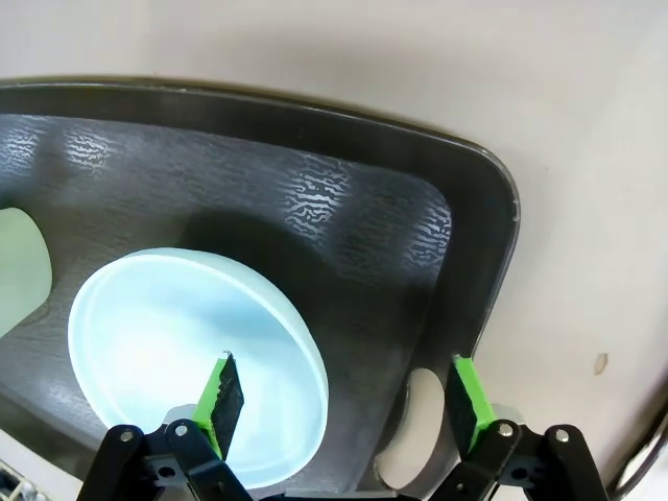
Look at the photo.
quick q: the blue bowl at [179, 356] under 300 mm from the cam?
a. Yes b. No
a.
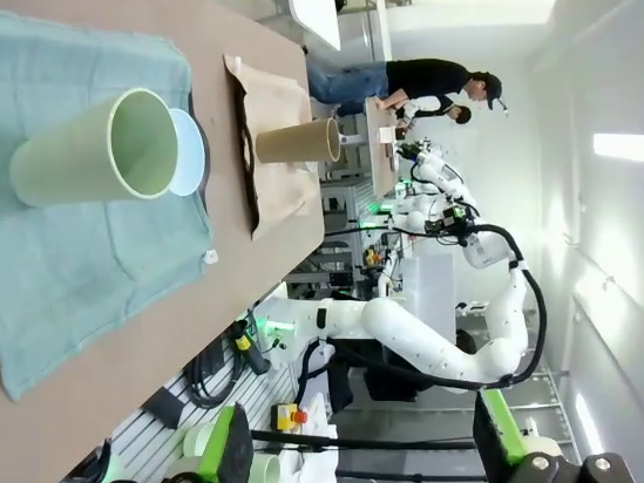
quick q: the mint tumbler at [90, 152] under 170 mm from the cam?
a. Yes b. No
b.
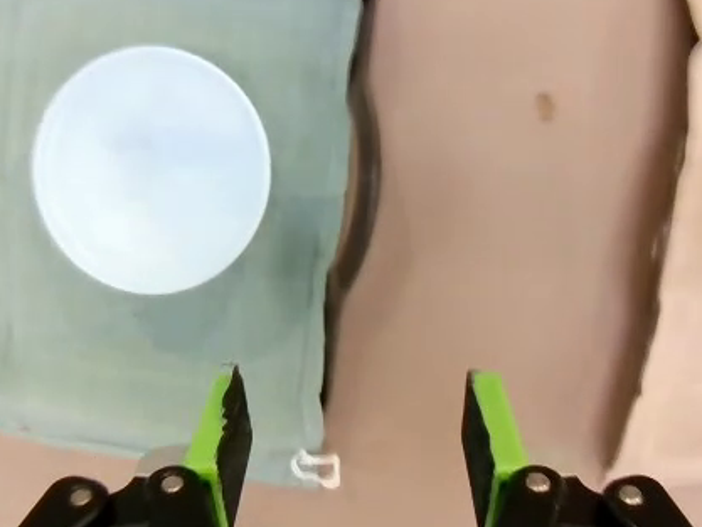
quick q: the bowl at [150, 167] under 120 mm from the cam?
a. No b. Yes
a.
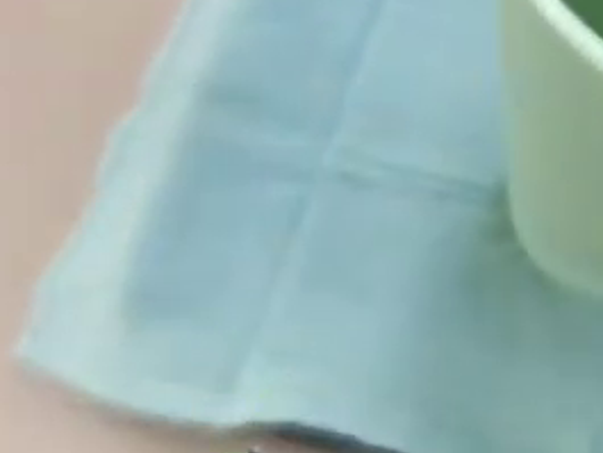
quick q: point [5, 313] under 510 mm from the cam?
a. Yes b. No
a.
